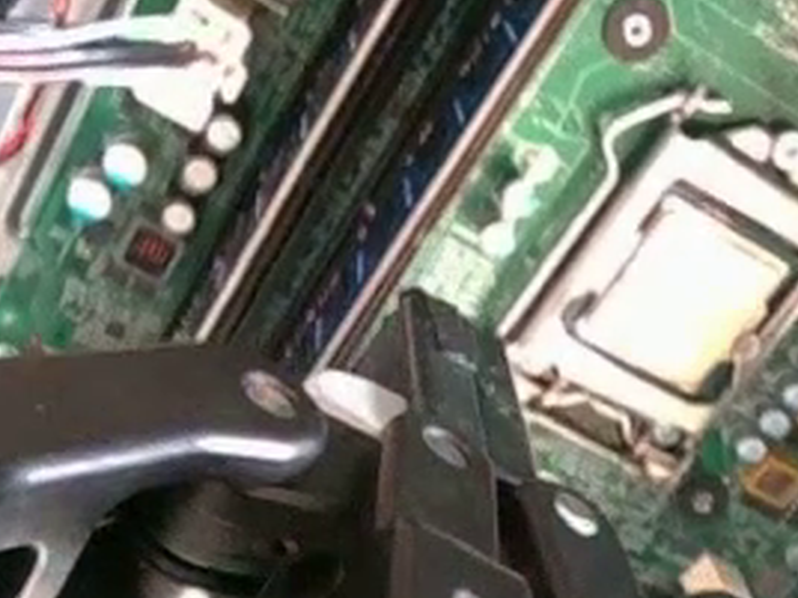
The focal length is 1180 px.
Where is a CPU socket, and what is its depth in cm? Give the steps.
Location: (686, 275)
Opposite edges: (559, 430), (768, 171)
Span in the image = sqrt((768 - 559)^2 + (430 - 171)^2) = 333 px
Physical span ≈ 6.7 cm
Depth = focal length * physical span / span in the image = 1180 * 6.7 / 333 = 23.7 cm
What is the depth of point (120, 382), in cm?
10.6
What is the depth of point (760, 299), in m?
0.23
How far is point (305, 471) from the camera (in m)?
0.12
